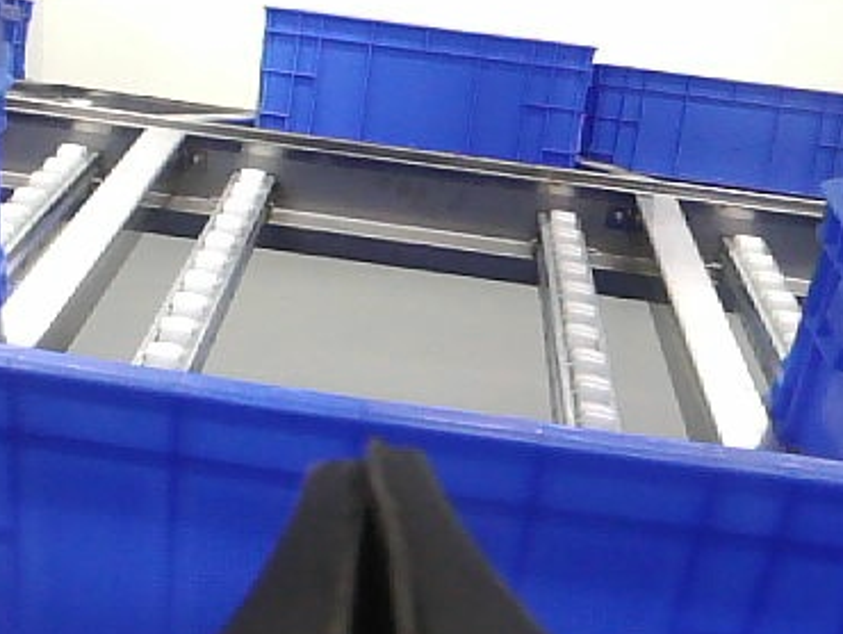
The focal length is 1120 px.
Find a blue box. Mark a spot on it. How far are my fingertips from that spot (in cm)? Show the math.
Where the fingertips would meet: at (374, 542), depth ≈ 11.7 cm
Blue box: at (477, 94), depth ≈ 147.0 cm
Ahead = object depth - fingertip depth = 147.0 - 11.7 = 135.3 cm
Right of the fingertips ≈ 17.0 cm
Down from the fingertips ≈ -21.5 cm
Total distance = sqrt(ahead^2 + right^2 + down^2) = sqrt(135.3^2 + 17.0^2 + (-21.5)^2) = 138.0 cm
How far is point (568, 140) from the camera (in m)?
1.476
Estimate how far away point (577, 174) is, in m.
1.126
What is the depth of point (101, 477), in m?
0.445
